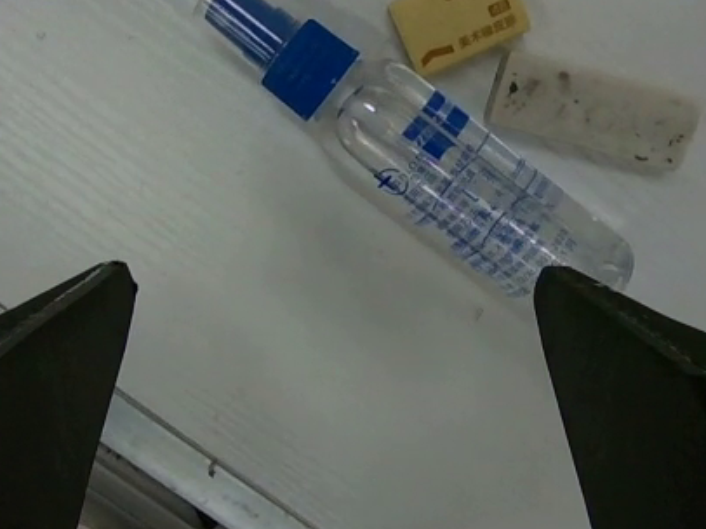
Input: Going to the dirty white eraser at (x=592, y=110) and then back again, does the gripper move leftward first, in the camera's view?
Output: no
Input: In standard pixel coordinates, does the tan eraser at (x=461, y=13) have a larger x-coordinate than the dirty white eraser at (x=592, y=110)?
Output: no
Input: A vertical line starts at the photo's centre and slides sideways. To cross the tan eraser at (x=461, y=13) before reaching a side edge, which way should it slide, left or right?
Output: right
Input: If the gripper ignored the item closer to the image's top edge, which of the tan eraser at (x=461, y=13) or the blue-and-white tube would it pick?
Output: the blue-and-white tube
